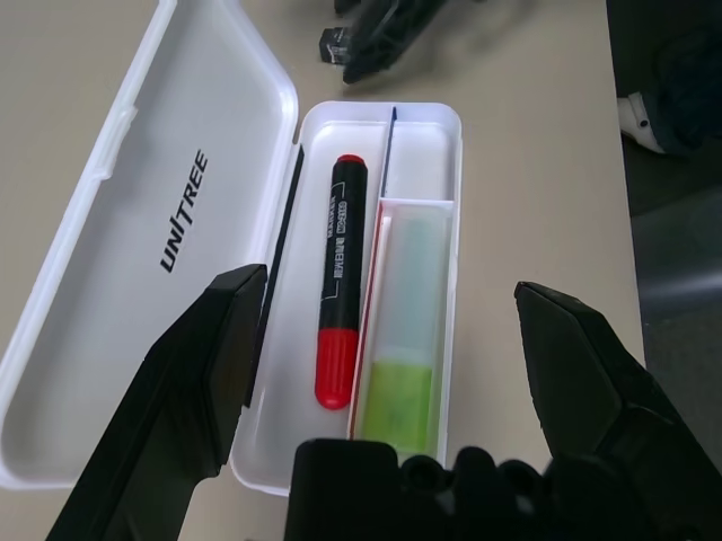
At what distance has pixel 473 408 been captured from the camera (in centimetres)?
18.1

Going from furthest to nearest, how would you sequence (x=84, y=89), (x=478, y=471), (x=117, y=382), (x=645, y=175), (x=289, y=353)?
(x=645, y=175) → (x=84, y=89) → (x=289, y=353) → (x=117, y=382) → (x=478, y=471)

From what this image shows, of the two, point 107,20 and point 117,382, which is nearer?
point 117,382

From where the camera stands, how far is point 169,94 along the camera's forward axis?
6.89 inches

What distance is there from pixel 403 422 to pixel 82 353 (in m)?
0.118

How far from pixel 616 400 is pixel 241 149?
18.4 centimetres

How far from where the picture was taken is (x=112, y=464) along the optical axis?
2.53 inches

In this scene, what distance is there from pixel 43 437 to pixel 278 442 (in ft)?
0.278

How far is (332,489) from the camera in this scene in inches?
2.37

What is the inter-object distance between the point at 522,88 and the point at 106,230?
22.0 centimetres

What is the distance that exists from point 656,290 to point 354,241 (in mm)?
301

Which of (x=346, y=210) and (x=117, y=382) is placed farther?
(x=346, y=210)

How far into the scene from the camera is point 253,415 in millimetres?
190

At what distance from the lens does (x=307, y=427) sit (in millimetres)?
186

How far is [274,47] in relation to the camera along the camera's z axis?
29.3 cm

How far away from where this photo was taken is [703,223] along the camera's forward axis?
34.6cm

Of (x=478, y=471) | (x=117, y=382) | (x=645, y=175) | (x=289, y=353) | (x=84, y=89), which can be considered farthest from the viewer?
(x=645, y=175)

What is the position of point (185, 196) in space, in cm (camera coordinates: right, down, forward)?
(-7.0, -3.0, 17.8)

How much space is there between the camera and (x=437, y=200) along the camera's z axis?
22.5cm

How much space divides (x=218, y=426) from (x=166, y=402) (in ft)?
0.047

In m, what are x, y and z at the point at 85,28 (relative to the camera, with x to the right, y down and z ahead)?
(-0.208, -0.185, 0.336)

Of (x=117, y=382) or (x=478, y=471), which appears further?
(x=117, y=382)

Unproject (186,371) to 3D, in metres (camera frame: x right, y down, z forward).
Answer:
(-0.031, 0.018, 0.080)
